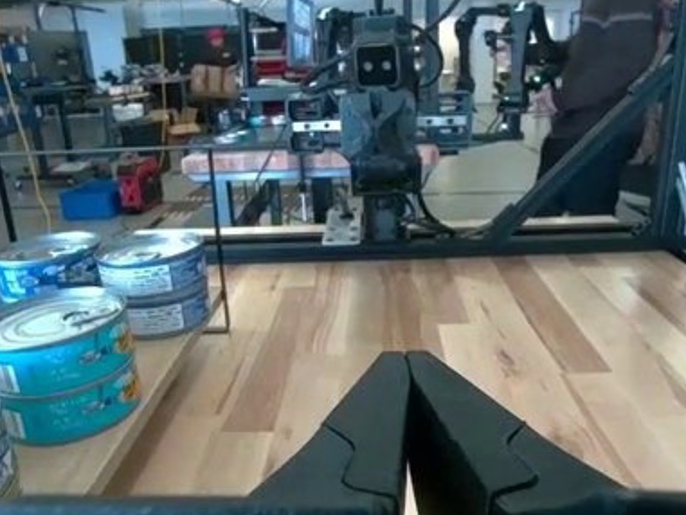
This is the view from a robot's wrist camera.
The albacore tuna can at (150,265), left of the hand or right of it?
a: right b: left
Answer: b: left
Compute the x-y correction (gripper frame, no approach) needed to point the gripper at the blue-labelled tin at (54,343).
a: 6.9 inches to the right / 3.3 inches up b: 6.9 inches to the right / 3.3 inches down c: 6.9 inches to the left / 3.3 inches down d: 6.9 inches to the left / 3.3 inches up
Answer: c: 6.9 inches to the left / 3.3 inches down
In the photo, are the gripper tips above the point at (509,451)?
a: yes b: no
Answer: a: yes
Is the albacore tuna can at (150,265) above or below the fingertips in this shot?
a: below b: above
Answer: b: above
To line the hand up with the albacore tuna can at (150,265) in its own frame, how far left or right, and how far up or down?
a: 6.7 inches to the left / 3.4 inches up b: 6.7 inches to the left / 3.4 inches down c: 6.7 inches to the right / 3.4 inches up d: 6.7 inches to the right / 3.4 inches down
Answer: b: 6.7 inches to the left / 3.4 inches down
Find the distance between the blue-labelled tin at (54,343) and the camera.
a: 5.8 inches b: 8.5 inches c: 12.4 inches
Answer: c: 12.4 inches
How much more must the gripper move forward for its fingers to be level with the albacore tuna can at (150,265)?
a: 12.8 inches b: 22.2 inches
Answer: a: 12.8 inches
